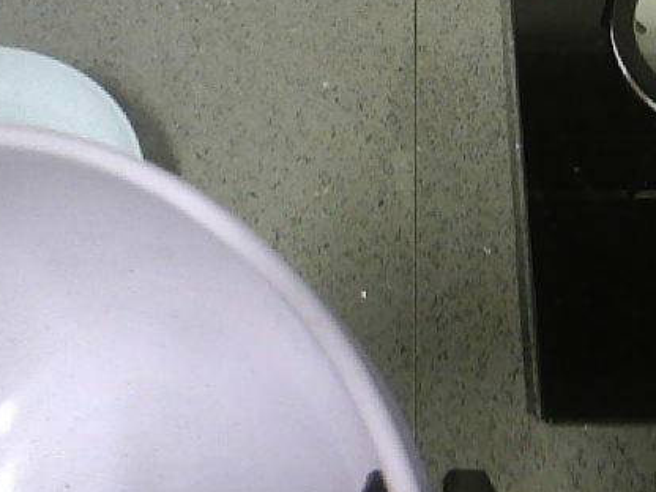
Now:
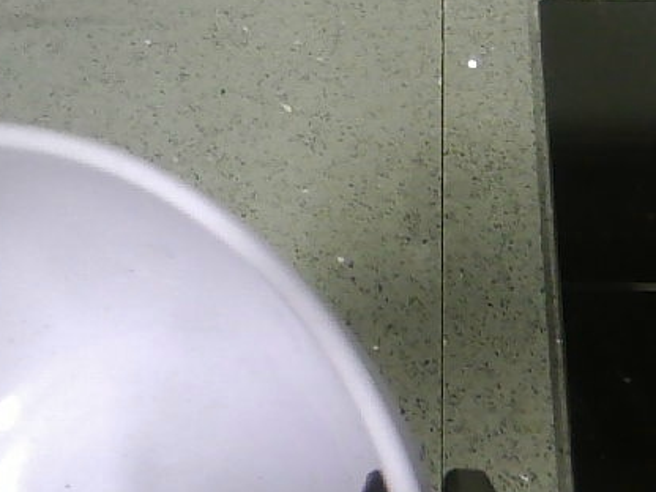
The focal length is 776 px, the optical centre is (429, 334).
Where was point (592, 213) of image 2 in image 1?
[547, 44]
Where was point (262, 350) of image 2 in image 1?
moved
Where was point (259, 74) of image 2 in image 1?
out of view
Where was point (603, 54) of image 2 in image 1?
out of view
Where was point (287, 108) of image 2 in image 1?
out of view
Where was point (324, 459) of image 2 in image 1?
moved
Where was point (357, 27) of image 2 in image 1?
out of view
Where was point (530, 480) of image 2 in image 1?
[493, 250]
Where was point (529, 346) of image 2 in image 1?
[491, 149]
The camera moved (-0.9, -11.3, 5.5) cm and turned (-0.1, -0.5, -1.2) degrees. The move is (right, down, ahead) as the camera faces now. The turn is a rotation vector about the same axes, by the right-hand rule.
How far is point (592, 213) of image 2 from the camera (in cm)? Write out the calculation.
In image 1: (547, 44)
Lens distortion: small
Corrected for the turn = (547, 44) rotated by (0.1, 0.5, 1.2) degrees = (560, 45)
Parallax in y = 45 − 213 = -168 px
Pixels from centre = 45 − 334 = -289 px
Depth = (focal length × move down − pixels from centre × move ahead) / parallax = (776 × (-11.3) − (-289) × 5.5) / (-168) = (-8768.8 − (-1589.5)) / (-168) = -7179.3 / (-168) = 42.7 cm
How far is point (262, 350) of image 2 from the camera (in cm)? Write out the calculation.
In image 1: it moved, so can't triangulate
Estimated depth ≈ 14.0 cm
